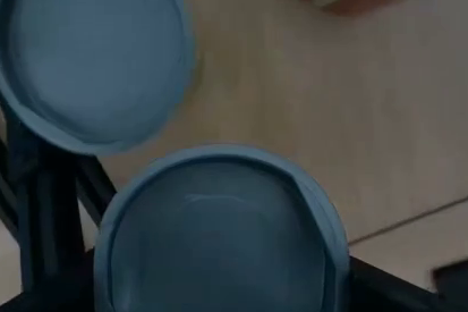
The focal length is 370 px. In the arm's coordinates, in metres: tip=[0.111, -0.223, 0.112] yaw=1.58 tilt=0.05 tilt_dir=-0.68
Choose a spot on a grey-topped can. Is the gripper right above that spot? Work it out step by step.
Grey-topped can: pixel (218, 279)
Spot straight below the gripper: (220, 266)
Gap right in the picture ≈ -0.002 m
Gap up in the picture ≈ 0.005 m (as if seen from straight overhead; perspective puts the point's pixel below the landing spot)
Picture right, in the arm's axes = (cos(yaw), sin(yaw)) = (cos(1.58), sin(1.58)) = (-0.009, 1.000)
Picture up, in the arm's axes = (-sin(yaw), cos(yaw)) = (-1.000, -0.009)
Move = gap right * picture right + gap up * picture up = -0.002 * (-0.009, 1.000) + 0.005 * (-1.000, -0.009) = (-0.005, -0.002) m
Target = tip + move = (0.111, -0.223) + (-0.005, -0.002) = (0.106, -0.225) m
Length of the move = sqrt((-0.005)^2 + (-0.002)^2) = 0.005 m
Lined up (within 0.02 m)? 0.005 < 0.02, so yes
